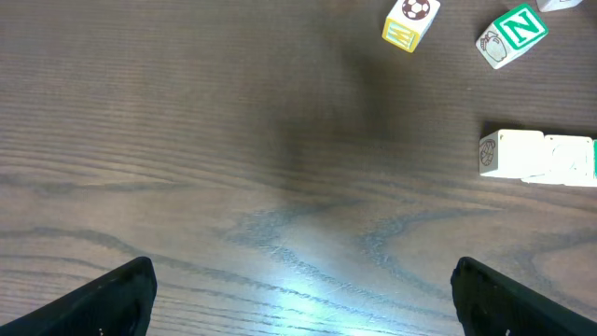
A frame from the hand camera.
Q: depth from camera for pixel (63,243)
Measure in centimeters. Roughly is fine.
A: Estimated at 27cm.
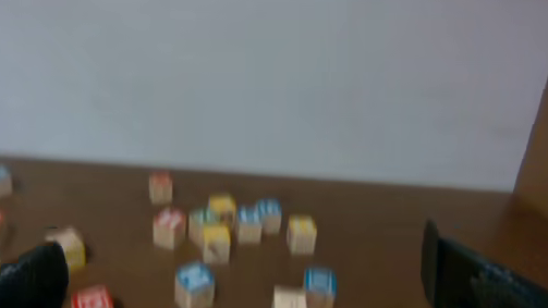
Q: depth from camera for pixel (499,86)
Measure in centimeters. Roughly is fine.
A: Estimated at 65cm.
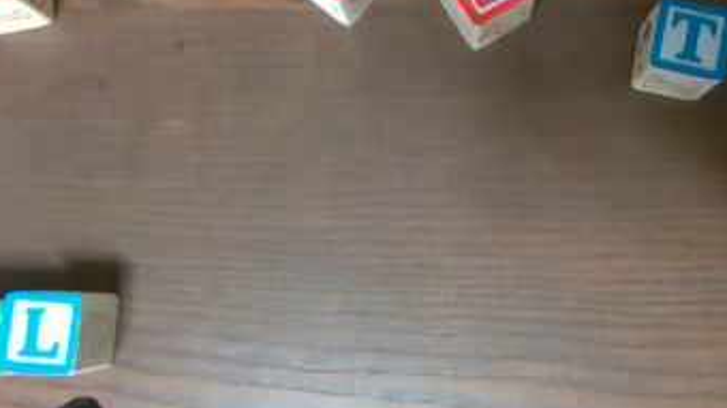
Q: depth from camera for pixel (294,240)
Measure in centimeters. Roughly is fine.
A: Estimated at 30cm.
